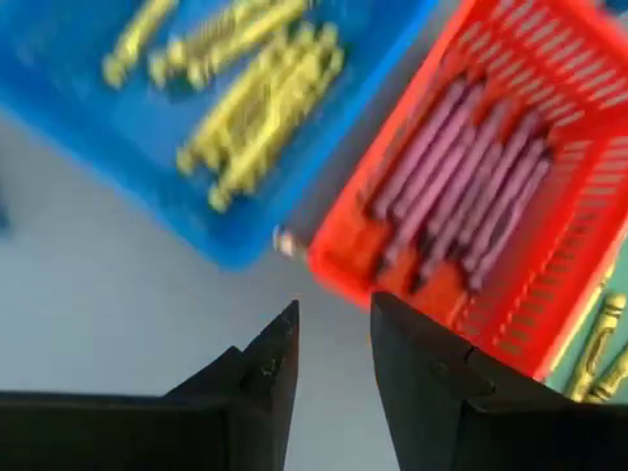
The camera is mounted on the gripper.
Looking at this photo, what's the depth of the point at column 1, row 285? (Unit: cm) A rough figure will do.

18

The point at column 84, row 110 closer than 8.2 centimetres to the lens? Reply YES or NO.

NO

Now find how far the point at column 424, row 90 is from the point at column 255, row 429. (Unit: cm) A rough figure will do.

20

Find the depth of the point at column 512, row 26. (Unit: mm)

189

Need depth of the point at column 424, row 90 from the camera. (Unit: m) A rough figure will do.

0.22

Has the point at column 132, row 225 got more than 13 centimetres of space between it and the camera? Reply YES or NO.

YES

